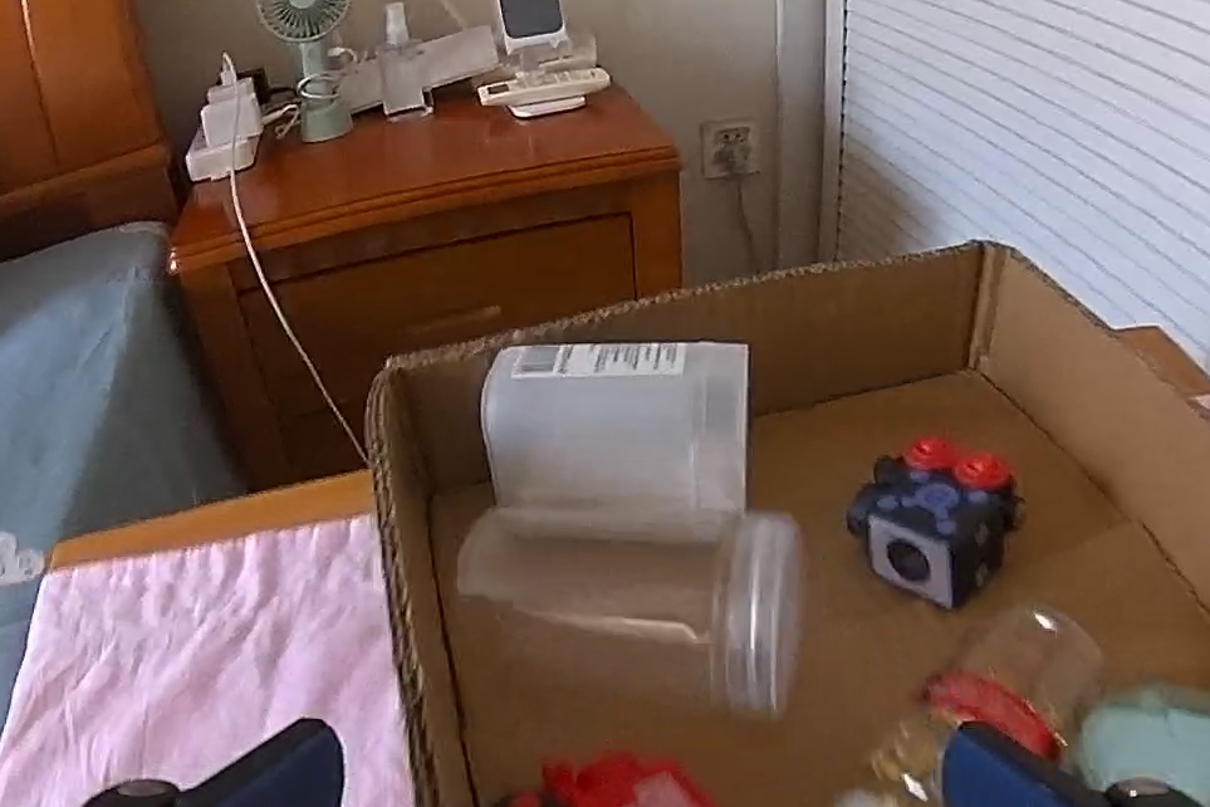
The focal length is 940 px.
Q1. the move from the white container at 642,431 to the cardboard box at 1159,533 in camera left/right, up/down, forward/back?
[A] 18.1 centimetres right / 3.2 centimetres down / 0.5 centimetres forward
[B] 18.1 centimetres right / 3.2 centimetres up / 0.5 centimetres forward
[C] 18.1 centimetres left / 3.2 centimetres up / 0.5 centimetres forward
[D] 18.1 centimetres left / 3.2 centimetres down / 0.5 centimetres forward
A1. A

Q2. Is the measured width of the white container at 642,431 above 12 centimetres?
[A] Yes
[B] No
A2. B

